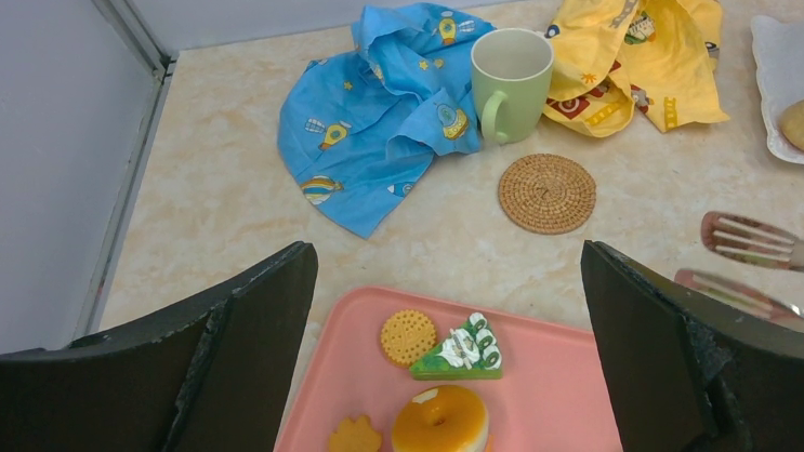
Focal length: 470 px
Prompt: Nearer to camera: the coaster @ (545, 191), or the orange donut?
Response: The orange donut.

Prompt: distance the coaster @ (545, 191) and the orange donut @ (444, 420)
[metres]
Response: Approx. 0.244 m.

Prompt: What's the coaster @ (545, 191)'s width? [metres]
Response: Approx. 0.095 m.

